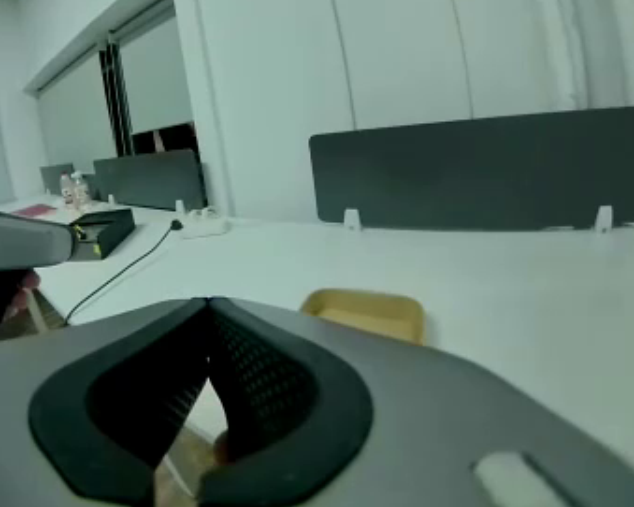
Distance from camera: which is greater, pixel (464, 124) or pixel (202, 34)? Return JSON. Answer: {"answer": "pixel (202, 34)"}
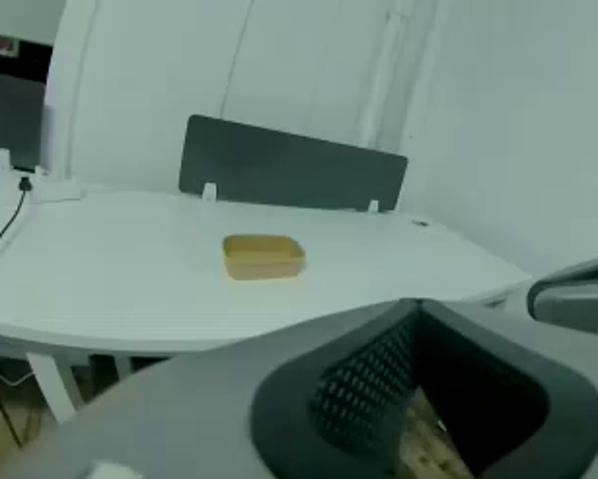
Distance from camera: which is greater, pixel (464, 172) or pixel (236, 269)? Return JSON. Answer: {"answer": "pixel (464, 172)"}
